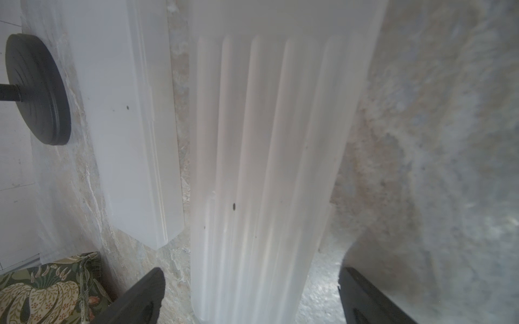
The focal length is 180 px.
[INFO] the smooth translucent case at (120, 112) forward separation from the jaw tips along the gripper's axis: 7.2 cm
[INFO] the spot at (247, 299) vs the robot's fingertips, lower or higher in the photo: Lower
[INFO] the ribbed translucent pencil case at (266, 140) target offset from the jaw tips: Right 0.7 cm, up 5.7 cm, forward 3.2 cm
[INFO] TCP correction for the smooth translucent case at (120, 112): Left 9.7 cm, up 6.3 cm
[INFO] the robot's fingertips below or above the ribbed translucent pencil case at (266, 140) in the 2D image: Below
